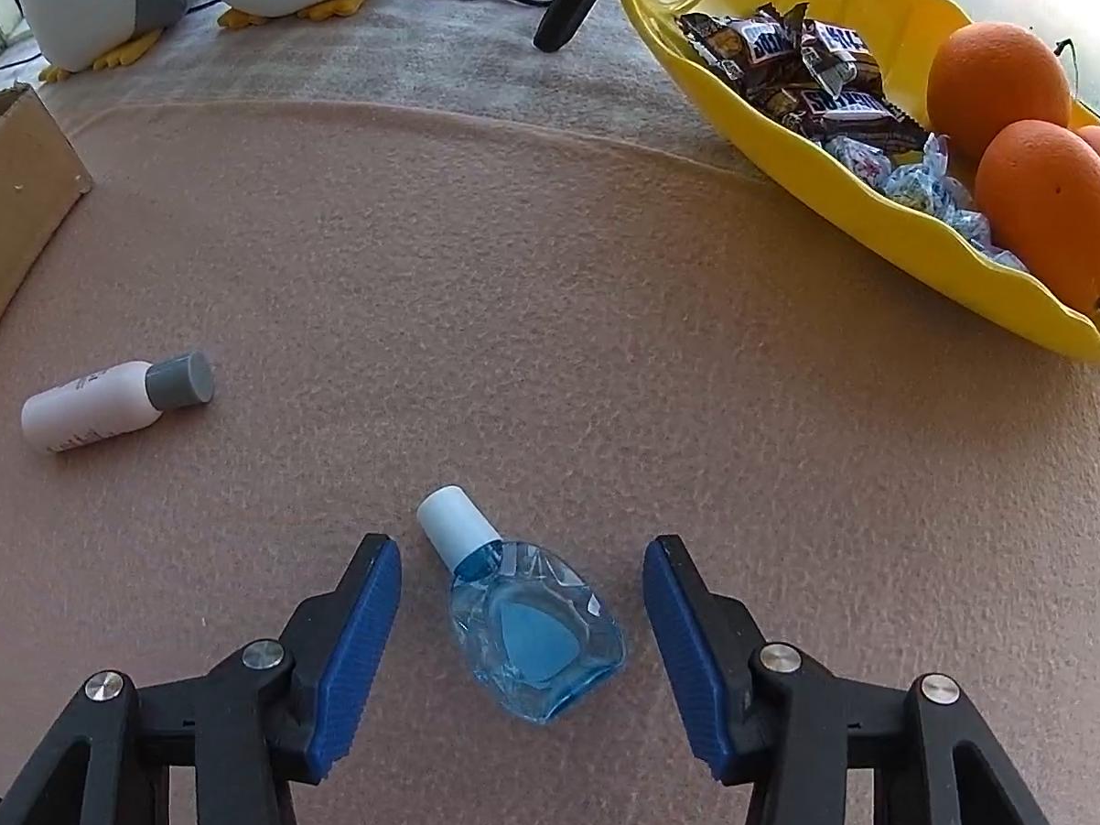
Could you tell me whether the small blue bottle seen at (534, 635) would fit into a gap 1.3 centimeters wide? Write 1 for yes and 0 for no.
0
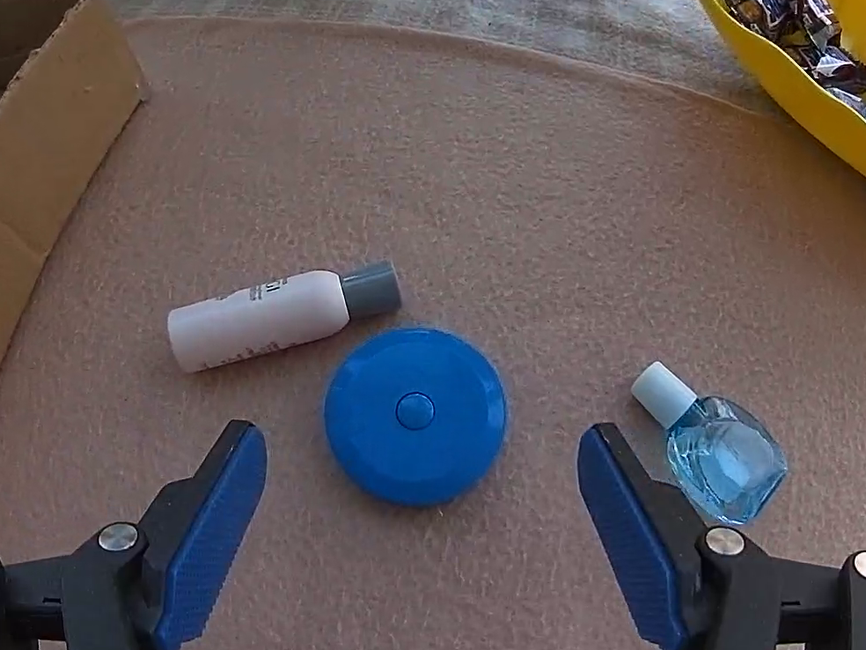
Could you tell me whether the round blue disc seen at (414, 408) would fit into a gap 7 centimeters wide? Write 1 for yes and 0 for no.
1
